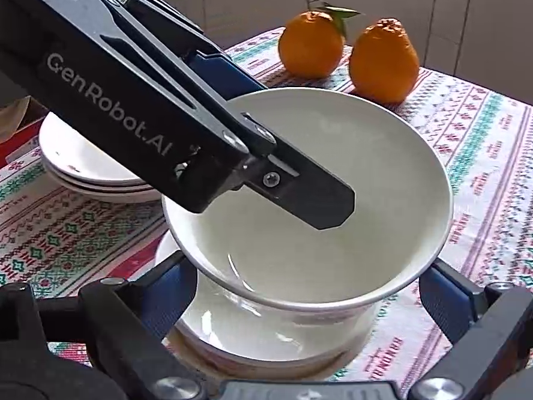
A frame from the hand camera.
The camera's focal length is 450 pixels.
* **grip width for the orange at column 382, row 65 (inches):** 3
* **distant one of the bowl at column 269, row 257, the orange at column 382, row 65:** orange
